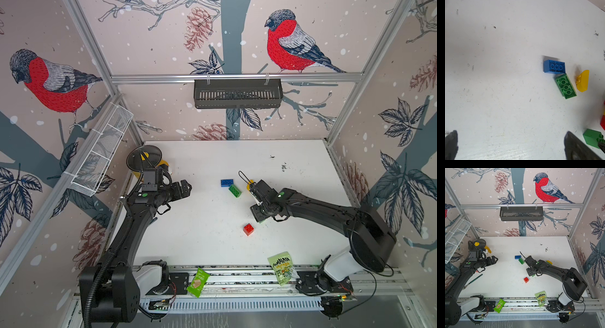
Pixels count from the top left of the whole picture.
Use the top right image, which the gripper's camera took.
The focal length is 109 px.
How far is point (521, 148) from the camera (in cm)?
25.0
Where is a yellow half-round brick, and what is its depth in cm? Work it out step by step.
Location: (582, 81)
Endpoints: (580, 91), (583, 71)
Apparent span = √((583 - 580)² + (91 - 71)²) = 20 px
Actual span ≈ 6.1 cm
Distance from the camera = focal length × actual span / apparent span = 109 × 6.1 / 20 = 33.2 cm
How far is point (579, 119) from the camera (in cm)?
34.8
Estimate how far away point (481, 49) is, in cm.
24.4
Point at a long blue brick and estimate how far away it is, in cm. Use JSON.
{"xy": [554, 66], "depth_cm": 30.4}
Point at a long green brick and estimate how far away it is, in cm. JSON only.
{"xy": [565, 86], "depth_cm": 31.7}
